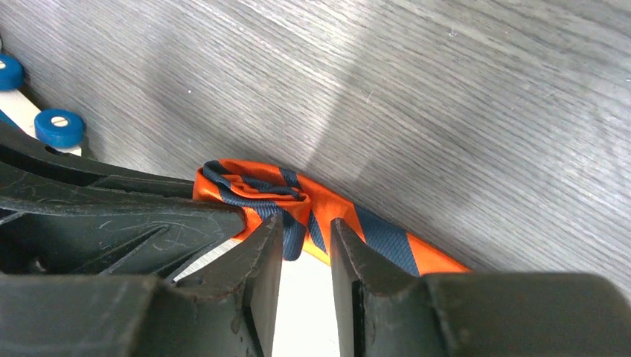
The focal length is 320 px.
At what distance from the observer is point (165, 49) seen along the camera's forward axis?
16.5 cm

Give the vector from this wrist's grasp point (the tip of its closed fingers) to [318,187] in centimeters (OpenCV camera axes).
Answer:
(0.7, -1.6, 0.6)

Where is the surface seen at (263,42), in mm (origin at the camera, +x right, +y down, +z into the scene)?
(-21, -60, 138)

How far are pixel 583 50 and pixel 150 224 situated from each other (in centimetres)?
16.6

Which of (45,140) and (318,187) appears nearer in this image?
(318,187)

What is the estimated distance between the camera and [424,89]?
0.117 meters

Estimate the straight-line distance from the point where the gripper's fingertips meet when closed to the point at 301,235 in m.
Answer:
0.011

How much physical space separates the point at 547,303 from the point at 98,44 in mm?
235

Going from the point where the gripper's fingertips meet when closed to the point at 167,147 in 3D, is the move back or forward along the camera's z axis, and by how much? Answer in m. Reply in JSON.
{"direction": "forward", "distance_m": 0.051}

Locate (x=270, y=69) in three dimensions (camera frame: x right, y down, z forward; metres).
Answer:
(-0.018, -0.050, 0.142)

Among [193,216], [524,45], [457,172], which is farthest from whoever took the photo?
[193,216]

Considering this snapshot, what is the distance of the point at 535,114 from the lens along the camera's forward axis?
4.11 inches

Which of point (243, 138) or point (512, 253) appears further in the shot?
point (243, 138)

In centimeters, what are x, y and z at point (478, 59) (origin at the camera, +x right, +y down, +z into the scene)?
(5.5, -4.0, 10.5)

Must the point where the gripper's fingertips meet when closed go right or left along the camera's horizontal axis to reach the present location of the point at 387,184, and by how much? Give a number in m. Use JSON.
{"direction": "right", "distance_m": 0.036}

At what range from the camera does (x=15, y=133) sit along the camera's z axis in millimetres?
128

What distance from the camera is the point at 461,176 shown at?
124 mm

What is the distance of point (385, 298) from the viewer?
0.149 feet

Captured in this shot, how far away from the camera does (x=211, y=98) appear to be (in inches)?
6.52

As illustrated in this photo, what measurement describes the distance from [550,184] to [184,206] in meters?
0.144

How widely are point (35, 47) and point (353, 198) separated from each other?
0.786 feet

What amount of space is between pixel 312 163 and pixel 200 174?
0.055 metres

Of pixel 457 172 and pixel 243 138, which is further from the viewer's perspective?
pixel 243 138

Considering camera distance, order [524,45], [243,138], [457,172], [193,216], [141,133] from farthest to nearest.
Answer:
[141,133], [243,138], [193,216], [457,172], [524,45]

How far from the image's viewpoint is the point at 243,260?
8.9cm

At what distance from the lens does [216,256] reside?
0.748 feet

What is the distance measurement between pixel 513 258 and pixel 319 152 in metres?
0.092
